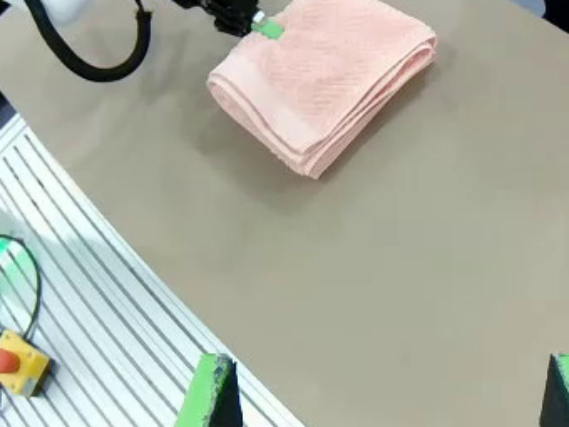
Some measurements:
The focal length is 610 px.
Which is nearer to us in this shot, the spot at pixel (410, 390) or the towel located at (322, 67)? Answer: The spot at pixel (410, 390)
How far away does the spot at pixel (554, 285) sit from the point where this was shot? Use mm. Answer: 617 mm
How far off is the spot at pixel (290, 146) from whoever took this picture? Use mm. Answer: 691 mm
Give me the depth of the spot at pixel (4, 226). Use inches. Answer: 40 in
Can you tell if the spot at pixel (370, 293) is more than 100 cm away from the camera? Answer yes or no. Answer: No
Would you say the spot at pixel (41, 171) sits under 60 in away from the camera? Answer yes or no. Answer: Yes
